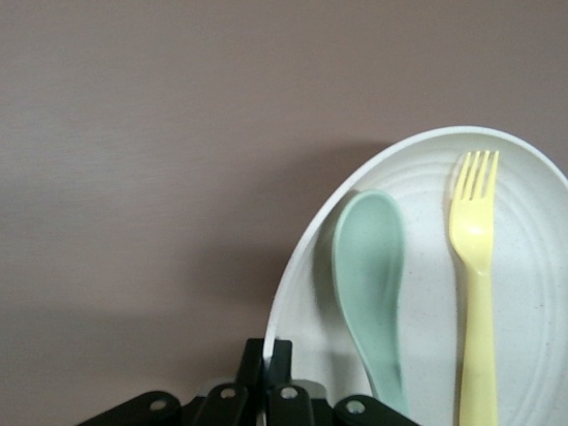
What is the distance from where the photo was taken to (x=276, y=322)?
15.1 centimetres

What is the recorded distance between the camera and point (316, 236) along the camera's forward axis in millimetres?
172

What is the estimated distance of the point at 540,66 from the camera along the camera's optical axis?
22.5cm

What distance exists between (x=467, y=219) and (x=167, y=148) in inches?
6.10

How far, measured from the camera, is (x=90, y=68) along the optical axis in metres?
0.200

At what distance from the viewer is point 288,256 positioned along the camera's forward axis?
20.7cm

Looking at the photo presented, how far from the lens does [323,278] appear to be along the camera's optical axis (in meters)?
0.177

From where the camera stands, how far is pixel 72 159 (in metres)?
0.197

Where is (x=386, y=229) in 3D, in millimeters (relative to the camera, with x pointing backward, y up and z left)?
(-178, -7, -46)

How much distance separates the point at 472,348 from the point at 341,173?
116 mm

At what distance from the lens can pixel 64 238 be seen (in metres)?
0.196

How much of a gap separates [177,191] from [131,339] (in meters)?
0.077

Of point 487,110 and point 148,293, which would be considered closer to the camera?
point 148,293

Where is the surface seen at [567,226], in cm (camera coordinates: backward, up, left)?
(-20.2, -0.7, -14.7)

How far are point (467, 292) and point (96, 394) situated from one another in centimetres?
19.7

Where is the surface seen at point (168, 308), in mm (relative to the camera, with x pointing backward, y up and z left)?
(-200, -48, 58)

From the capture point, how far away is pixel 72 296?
0.195 m

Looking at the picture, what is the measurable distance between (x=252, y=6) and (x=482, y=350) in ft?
0.704

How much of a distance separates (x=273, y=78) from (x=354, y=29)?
2.03 inches

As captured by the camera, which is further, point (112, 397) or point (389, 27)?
point (389, 27)
